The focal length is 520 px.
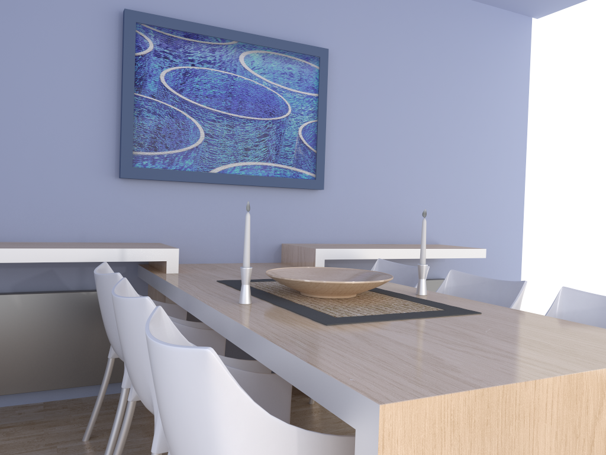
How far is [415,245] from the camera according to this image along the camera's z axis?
365 cm

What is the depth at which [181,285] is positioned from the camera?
216 cm

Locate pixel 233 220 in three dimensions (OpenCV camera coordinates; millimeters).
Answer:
(-423, -45, 3193)

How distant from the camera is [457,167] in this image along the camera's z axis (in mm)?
3979

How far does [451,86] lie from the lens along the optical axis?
393 centimetres

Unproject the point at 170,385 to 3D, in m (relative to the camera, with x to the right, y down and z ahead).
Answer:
(-0.25, 0.30, 0.99)

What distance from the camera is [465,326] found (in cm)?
152

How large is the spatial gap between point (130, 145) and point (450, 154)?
2.33 metres

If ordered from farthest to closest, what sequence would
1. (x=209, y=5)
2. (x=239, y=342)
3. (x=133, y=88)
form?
(x=209, y=5)
(x=133, y=88)
(x=239, y=342)

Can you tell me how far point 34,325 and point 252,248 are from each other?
1264 millimetres

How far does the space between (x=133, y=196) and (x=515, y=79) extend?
3.13m

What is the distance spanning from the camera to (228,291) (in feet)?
6.69

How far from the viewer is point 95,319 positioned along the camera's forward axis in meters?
2.78

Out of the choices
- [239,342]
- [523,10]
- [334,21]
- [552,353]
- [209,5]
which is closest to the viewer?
[552,353]

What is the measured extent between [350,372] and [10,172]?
7.62 ft

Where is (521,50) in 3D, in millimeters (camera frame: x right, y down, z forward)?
(1762, -1432, 4239)

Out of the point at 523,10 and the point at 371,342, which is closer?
the point at 371,342

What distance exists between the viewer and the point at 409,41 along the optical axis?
3.74 metres

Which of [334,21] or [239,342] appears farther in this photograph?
[334,21]

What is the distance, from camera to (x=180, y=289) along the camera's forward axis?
2.07m

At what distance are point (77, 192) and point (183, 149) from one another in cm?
61

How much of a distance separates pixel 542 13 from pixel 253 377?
4.05 meters

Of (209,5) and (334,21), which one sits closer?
(209,5)
